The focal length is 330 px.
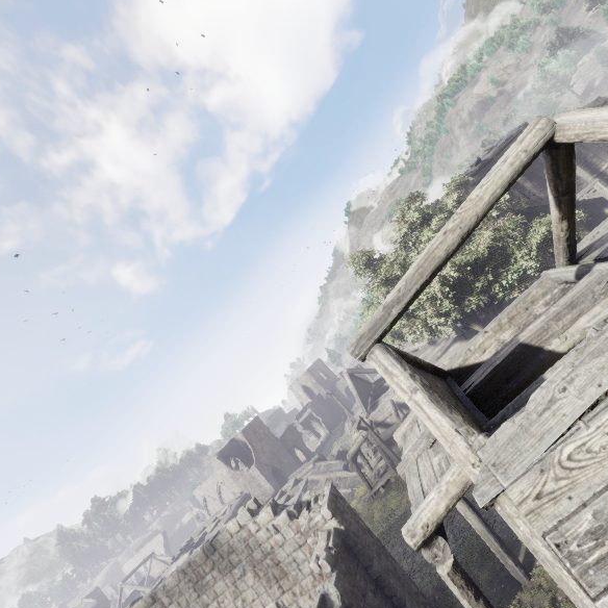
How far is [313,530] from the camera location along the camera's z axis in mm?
11151

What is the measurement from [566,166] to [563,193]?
0.77m

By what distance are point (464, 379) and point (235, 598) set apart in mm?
11221

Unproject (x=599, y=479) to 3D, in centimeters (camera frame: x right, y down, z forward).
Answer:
(252, 150, 291)

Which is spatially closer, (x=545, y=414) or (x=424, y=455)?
(x=545, y=414)

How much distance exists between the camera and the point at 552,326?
7.43 m

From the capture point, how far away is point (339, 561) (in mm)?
10141

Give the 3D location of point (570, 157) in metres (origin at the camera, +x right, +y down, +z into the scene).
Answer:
(4.60, -2.53, 5.75)

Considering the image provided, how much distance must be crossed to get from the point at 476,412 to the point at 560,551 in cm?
436

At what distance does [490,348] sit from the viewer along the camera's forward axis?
9.95m

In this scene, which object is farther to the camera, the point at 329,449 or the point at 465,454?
the point at 329,449

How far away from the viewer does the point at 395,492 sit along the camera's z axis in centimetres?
2047

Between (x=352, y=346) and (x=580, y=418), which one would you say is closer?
(x=580, y=418)

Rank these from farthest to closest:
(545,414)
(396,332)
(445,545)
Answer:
(396,332), (445,545), (545,414)

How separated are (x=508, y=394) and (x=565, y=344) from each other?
161 centimetres

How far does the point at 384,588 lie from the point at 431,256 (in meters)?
10.8

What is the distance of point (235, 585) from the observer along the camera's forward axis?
12.1 metres

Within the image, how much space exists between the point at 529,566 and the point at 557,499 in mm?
10993

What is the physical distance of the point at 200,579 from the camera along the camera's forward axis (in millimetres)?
12506

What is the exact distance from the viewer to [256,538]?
11.9 meters

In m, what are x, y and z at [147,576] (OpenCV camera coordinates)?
(-22.11, 38.43, 47.67)

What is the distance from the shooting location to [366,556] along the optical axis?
35.4ft

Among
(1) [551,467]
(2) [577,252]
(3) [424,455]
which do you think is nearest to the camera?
(1) [551,467]
